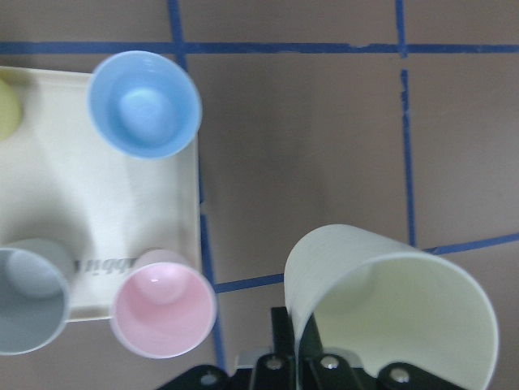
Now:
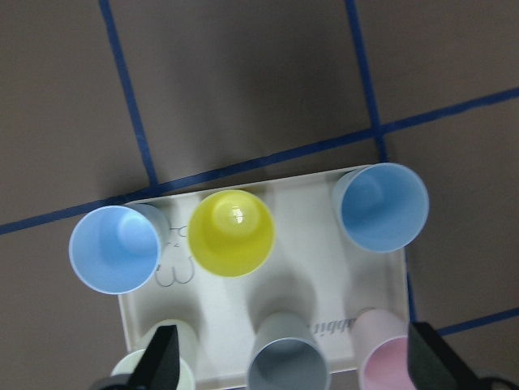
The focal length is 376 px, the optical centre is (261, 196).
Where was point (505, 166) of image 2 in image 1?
[373, 85]
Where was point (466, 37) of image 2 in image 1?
out of view
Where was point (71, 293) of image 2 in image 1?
out of view
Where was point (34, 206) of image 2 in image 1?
out of view
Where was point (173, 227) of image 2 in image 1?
out of view
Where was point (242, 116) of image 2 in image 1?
out of view
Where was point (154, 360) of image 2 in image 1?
on the gripper
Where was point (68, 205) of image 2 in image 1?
out of view
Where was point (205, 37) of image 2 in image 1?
out of view
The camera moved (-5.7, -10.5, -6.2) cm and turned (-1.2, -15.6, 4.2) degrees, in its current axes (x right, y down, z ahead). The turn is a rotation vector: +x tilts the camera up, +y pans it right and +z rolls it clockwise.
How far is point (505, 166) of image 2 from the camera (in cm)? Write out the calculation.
Same point in image 1: (373, 85)
Lens distortion: small
Corrected for the turn = (373, 85) rotated by (1.2, 15.6, -4.2) degrees = (488, 48)
Disparity in y = 48 - 166 = -118 px
Pixels from centre = 48 - 196 = -148 px
Depth = (focal length * move down - pixels from centre * move ahead) / disparity = (376 * (-10.5) - (-148) * (-6.2)) / (-118) = (-3948 - 917.6) / (-118) = -4865.6 / (-118) = 41.2 cm
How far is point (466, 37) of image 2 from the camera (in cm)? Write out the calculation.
Same point in image 1: out of view, so can't triangulate
Estimated depth ≈ 40.0 cm
